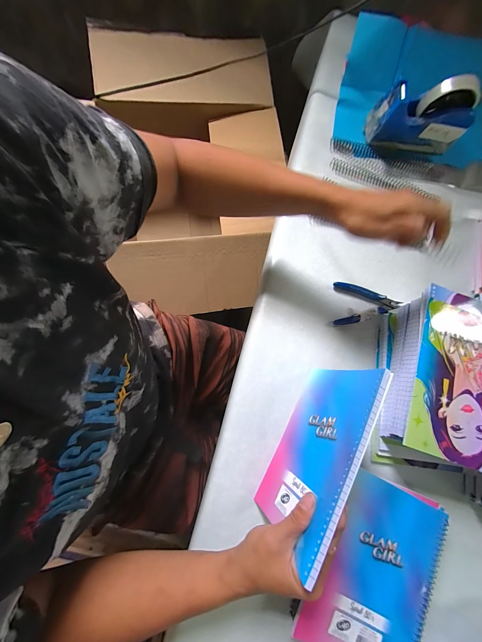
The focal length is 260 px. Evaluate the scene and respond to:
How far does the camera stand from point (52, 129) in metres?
0.164

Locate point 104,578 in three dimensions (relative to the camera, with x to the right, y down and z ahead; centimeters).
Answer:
(-13.7, 26.2, 25.9)

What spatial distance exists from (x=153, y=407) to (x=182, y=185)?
27.6 cm

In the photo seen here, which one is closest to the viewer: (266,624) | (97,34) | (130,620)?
(130,620)

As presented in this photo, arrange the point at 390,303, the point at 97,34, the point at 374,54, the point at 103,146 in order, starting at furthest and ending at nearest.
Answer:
the point at 97,34, the point at 374,54, the point at 390,303, the point at 103,146

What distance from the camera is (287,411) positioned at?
1.198 feet

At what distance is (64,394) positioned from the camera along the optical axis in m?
0.198

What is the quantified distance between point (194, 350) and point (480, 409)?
17.43 inches

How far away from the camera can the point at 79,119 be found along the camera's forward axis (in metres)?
0.185

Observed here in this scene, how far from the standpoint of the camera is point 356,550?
1.007ft

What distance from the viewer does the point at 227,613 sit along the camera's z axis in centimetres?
30.2

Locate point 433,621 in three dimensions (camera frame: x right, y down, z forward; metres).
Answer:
(0.262, 0.411, 0.329)

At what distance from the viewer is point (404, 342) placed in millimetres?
368

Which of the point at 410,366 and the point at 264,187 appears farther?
the point at 410,366

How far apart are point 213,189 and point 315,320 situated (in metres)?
0.236

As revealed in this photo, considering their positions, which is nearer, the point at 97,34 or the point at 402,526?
the point at 402,526

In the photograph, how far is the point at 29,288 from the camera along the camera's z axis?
0.556ft

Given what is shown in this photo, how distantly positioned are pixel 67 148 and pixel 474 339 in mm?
476

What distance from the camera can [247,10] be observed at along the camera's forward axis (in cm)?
77.6

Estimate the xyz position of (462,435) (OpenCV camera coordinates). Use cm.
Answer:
(27.3, 14.1, 30.4)

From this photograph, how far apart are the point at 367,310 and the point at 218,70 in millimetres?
554

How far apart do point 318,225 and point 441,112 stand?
27.3cm
